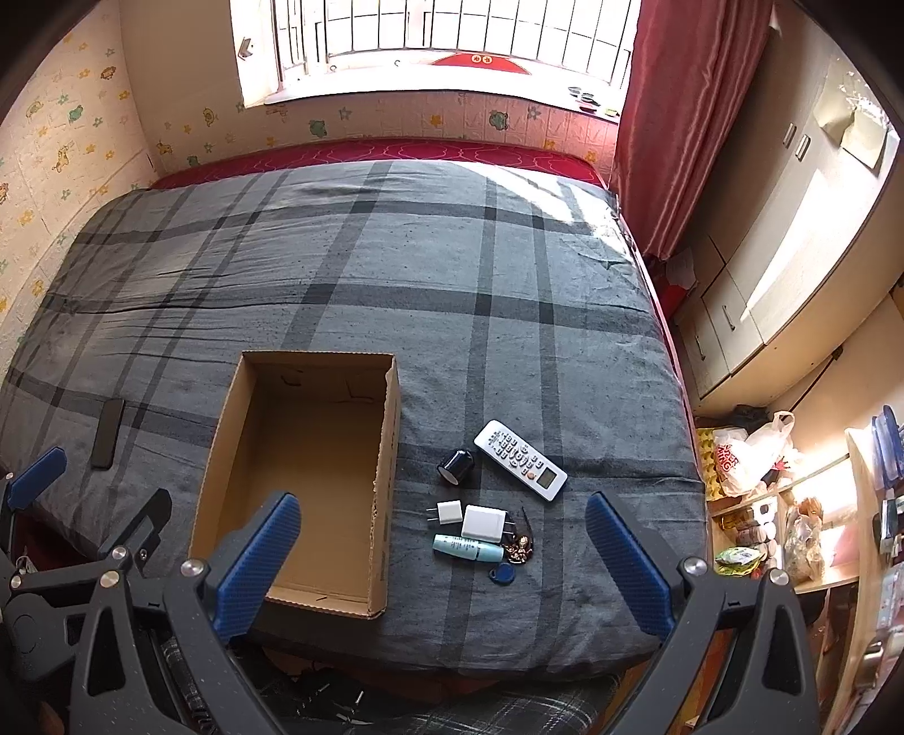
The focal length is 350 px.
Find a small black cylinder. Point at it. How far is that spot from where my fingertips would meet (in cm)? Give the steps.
Where the fingertips would meet: at (448, 488), depth ≈ 12.9 cm
Small black cylinder: at (457, 466), depth ≈ 43.5 cm
Forward = object depth - fingertip depth = 43.5 - 12.9 = 30.6 cm
Right of the fingertips ≈ 1.3 cm
Down from the fingertips ≈ 5.8 cm
Distance = sqrt(forward^2 + right^2 + down^2) = sqrt(30.6^2 + 1.3^2 + 5.8^2) = 31.2 cm
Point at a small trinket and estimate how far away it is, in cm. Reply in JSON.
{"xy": [519, 548], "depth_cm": 41.0}
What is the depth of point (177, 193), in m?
0.815
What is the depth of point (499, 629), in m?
0.354
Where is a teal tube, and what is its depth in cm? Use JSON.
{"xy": [468, 548], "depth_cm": 39.3}
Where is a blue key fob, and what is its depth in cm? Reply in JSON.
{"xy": [501, 575], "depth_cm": 39.0}
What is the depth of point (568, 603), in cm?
36.5
